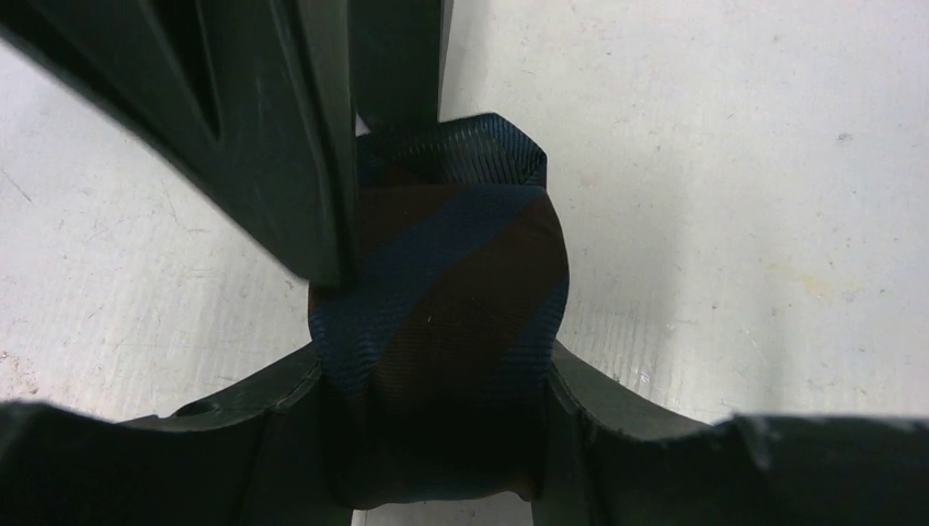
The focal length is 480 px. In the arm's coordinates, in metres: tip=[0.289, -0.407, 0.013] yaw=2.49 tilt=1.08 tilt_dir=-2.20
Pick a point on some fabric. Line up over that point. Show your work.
Fabric: at (434, 334)
Spot straight below the gripper: (445, 322)
Gap right in the image ≈ 0.003 m
Gap up in the image ≈ -0.007 m
Image right, in the arm's axes = (cos(yaw), sin(yaw)) = (cos(2.49), sin(2.49)) = (-0.795, 0.606)
Image up, in the arm's axes = (-sin(yaw), cos(yaw)) = (-0.606, -0.795)
Move = gap right × image right + gap up × image up = 0.003 × (-0.795, 0.606) + (-0.007) × (-0.606, -0.795) = (0.002, 0.007) m
New position = tip + move = (0.289, -0.407) + (0.002, 0.007) = (0.291, -0.400) m
Length of the move = √(0.002² + 0.007²) = 0.007 m
Already lined up (within 0.02 m)? 0.007 < 0.02, so yes
